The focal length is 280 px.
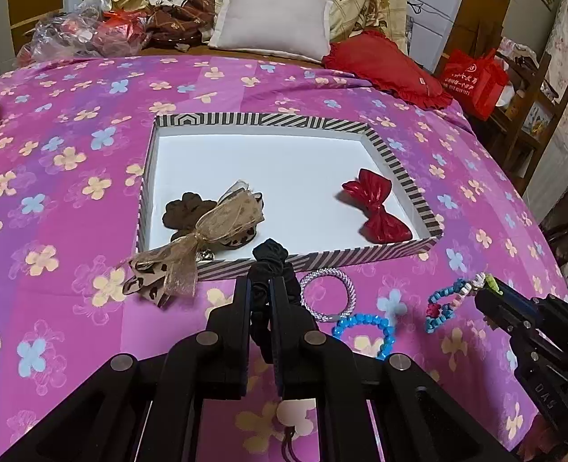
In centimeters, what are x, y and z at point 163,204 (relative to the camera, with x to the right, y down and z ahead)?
(-12.9, -2.9, 27.7)

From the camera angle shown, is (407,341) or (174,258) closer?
(174,258)

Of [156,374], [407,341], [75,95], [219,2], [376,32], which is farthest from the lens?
[376,32]

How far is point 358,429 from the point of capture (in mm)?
45

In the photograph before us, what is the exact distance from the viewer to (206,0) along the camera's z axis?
654mm

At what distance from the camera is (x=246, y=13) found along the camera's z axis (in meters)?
0.699

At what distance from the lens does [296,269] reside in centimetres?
25.9

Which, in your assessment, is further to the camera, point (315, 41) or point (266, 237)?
point (315, 41)

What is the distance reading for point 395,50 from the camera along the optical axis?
2.403ft

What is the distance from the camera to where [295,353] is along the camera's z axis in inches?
2.90

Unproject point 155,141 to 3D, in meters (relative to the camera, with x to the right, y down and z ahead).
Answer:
(-0.160, -0.113, 0.309)

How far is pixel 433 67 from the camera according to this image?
3.631 feet

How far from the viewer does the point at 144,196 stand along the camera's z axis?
0.802ft

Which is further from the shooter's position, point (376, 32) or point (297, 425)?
point (376, 32)

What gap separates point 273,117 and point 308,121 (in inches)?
2.17

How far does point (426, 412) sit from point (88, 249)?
289mm

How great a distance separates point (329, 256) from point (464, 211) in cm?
32.4

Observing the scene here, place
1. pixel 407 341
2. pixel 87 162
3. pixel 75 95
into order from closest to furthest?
pixel 407 341
pixel 87 162
pixel 75 95

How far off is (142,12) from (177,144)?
2.423ft

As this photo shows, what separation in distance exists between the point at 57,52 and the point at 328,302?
908 millimetres

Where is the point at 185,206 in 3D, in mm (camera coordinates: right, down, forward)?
(-97, -24, 259)

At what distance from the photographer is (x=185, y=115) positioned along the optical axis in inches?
12.96

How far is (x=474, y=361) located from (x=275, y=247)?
0.289 m
